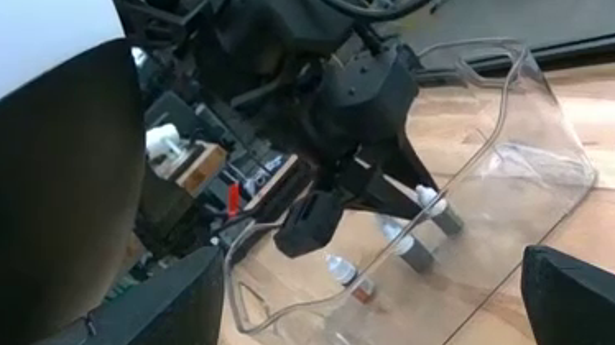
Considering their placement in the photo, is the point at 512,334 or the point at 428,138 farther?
the point at 428,138

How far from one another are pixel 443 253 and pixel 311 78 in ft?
0.59

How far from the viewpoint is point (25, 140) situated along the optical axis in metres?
0.11

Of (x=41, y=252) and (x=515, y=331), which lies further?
(x=515, y=331)

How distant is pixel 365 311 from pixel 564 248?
0.17m

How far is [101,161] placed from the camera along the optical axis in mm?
130

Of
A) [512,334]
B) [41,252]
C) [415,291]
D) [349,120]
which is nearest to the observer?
[41,252]

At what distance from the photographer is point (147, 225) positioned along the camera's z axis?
688 mm

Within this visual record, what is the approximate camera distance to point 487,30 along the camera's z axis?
3.13m

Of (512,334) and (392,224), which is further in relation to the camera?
(392,224)

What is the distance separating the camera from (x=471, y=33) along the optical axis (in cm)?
329.2

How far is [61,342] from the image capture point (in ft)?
0.22

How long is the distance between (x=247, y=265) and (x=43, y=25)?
0.64 metres

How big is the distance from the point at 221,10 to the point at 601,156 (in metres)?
0.27

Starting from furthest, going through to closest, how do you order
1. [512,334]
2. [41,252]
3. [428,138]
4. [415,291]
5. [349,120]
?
[428,138] → [415,291] → [349,120] → [512,334] → [41,252]

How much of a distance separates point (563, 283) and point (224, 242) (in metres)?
0.69

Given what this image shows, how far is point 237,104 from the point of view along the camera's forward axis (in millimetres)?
356

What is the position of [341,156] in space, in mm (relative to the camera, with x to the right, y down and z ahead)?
(24, -11, 374)

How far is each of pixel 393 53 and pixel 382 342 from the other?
0.21 metres

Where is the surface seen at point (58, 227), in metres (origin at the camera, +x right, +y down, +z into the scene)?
(-0.056, 0.013, 0.123)

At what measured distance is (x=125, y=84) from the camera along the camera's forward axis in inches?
5.35

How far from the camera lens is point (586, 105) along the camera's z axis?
41.4 centimetres

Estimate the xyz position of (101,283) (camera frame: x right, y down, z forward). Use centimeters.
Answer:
(-5.4, 2.9, 14.3)
